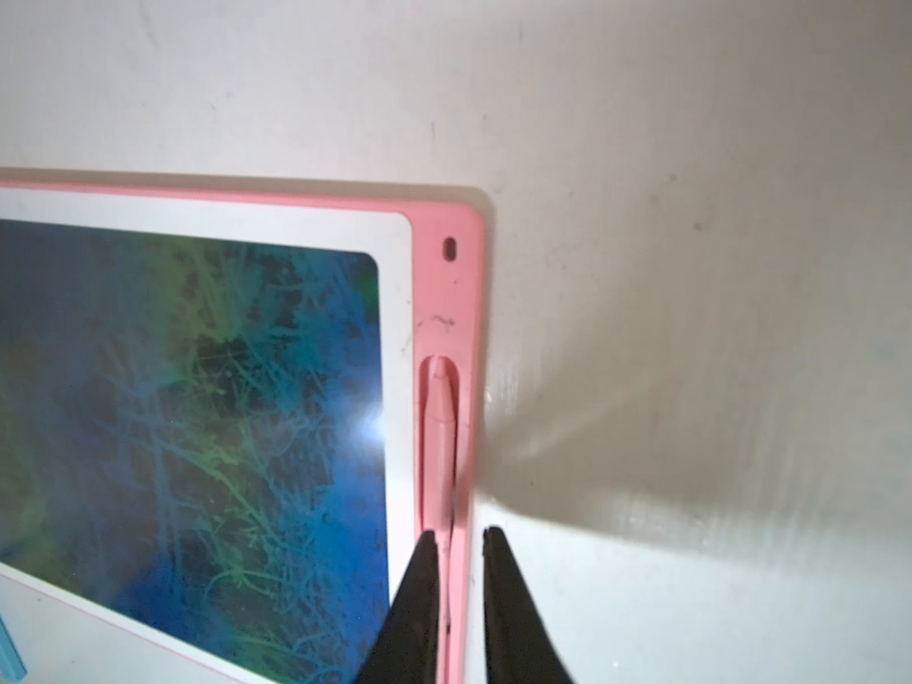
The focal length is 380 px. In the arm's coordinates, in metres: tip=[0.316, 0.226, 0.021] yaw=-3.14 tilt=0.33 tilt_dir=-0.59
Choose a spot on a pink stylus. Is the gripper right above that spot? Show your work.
Pink stylus: at (440, 427)
Where the gripper would land: (465, 522)
Offset right in the picture ~ -0.006 m
Offset up in the picture ~ 0.028 m
Picture right, in the arm's axes = (cos(yaw), sin(yaw)) = (cos(-3.14), sin(-3.14)) = (-1.000, -0.002)
Picture up, in the arm's axes = (-sin(yaw), cos(yaw)) = (0.002, -1.000)
Move = offset right * picture right + offset up * picture up = -0.006 * (-1.000, -0.002) + 0.028 * (0.002, -1.000) = (0.006, -0.028) m
Target = tip + move = (0.316, 0.226) + (0.006, -0.028) = (0.322, 0.198) m
Distance to move = sqrt(0.006**2 + (-0.028)**2) = 0.029 m
Lined up (within 0.02 m)? 0.029 >= 0.02, so no
